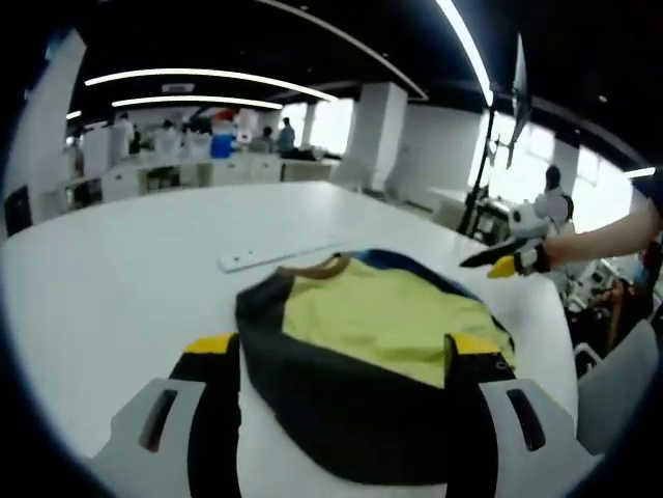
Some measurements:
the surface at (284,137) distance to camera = 407 cm
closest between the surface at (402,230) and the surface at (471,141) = The surface at (402,230)
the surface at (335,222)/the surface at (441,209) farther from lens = The surface at (441,209)
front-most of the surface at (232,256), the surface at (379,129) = The surface at (232,256)
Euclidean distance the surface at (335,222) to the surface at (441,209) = 181 cm
